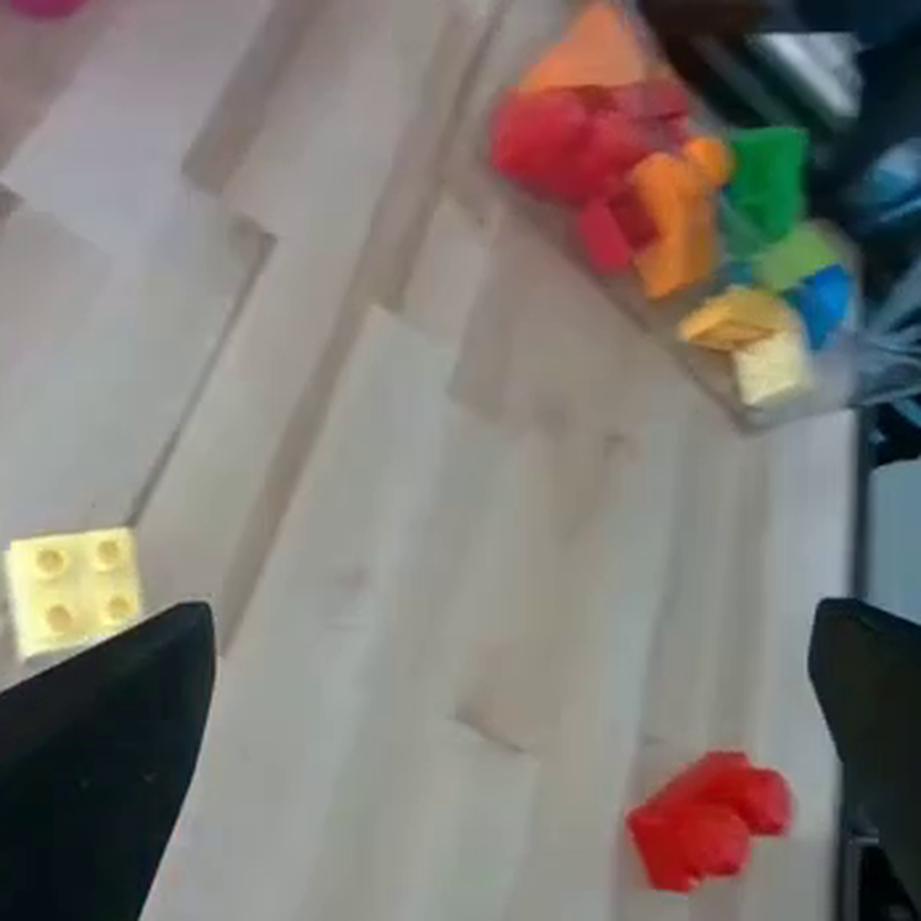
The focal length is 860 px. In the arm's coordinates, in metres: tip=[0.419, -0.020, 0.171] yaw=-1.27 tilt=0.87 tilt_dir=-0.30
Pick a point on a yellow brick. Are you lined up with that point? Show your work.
Yellow brick: pixel (75, 588)
Going straight down, the gripper lands at: (135, 720)
Offset right in the image ~ -0.025 m
Offset up in the image ~ 0.033 m
Image right, in the arm's axes = (cos(yaw), sin(yaw)) = (cos(-1.27), sin(-1.27)) = (0.296, -0.955)
Image up, in the arm's axes = (-sin(yaw), cos(yaw)) = (0.955, 0.296)
Move = offset right * image right + offset up * image up = -0.025 * (0.296, -0.955) + 0.033 * (0.955, 0.296) = (0.024, 0.034) m
Target = tip + move = (0.419, -0.020) + (0.024, 0.034) = (0.443, 0.014) m
Distance to move = sqrt(0.024**2 + 0.034**2) = 0.042 m
Lined up (within 0.02 m)? 0.042 >= 0.02, so no
